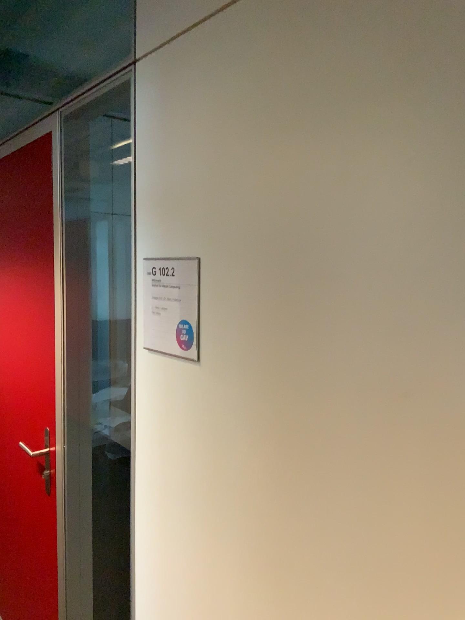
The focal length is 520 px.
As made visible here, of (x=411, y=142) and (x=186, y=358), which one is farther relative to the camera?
(x=186, y=358)

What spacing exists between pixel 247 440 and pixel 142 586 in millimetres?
601

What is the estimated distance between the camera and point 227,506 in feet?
3.25

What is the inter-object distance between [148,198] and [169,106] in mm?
204

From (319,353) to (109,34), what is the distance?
2.98 metres

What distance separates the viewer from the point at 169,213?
1109 mm

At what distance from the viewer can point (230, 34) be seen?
0.94 meters

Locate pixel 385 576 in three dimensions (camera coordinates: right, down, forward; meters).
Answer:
(0.21, 0.38, 0.71)

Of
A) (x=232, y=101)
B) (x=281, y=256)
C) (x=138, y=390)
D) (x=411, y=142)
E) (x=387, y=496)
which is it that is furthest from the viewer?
(x=138, y=390)

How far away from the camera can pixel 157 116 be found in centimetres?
114

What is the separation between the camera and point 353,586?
0.76 meters

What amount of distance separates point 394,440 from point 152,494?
0.70m

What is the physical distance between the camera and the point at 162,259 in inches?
44.6

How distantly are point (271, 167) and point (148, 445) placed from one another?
0.71m

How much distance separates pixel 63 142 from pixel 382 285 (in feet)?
4.21

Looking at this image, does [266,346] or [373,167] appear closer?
[373,167]

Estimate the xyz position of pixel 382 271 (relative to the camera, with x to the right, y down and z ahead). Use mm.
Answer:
(206, -43, 701)

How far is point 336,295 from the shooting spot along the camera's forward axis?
764 millimetres

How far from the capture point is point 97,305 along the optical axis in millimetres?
1682

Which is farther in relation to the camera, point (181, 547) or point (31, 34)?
point (31, 34)

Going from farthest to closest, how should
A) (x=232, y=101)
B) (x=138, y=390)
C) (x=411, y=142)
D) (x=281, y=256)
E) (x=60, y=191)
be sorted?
(x=60, y=191), (x=138, y=390), (x=232, y=101), (x=281, y=256), (x=411, y=142)

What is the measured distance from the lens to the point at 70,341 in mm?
1641

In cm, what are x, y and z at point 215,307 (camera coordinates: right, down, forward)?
(-3, 1, 100)
